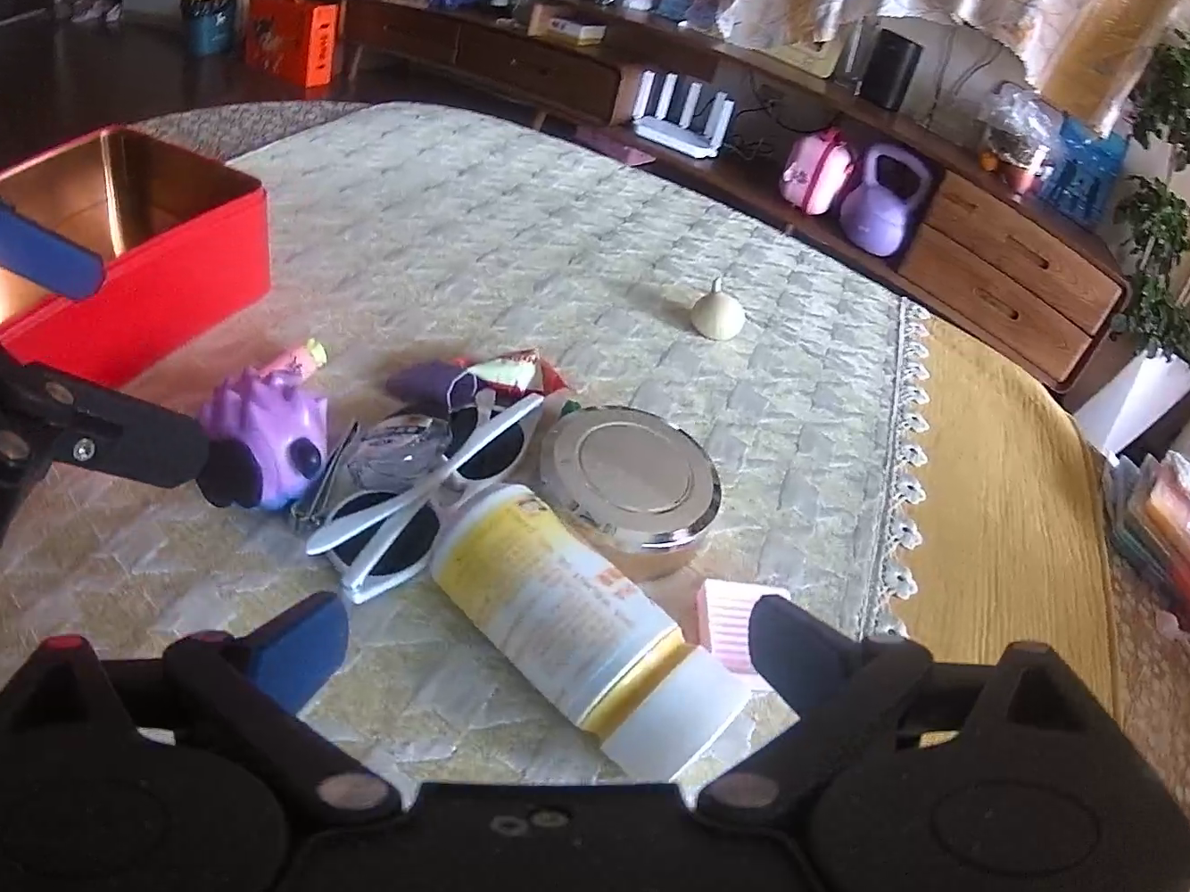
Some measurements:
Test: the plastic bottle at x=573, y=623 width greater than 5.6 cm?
no
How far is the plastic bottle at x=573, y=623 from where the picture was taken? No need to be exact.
19 cm
